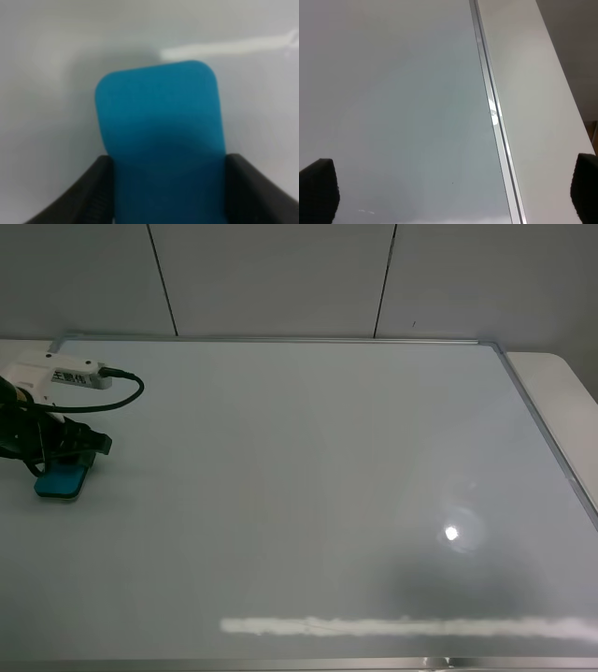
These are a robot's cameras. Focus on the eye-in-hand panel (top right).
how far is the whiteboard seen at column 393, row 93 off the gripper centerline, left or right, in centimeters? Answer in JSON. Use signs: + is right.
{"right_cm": -8.9}
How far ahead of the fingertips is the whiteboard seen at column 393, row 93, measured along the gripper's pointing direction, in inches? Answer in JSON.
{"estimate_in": 14.7}
